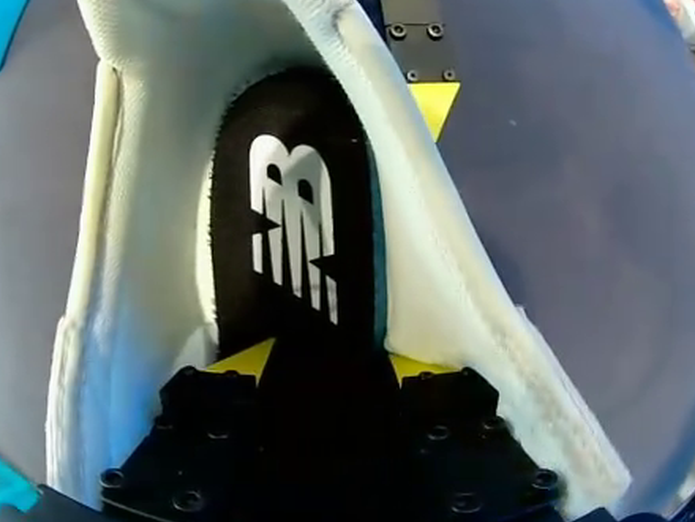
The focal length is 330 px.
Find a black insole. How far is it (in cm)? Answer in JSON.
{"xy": [294, 206], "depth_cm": 10.4}
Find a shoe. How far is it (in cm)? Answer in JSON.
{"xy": [142, 222], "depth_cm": 7.6}
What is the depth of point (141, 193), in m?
0.074
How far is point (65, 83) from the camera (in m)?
0.164
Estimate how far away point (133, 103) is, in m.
0.065
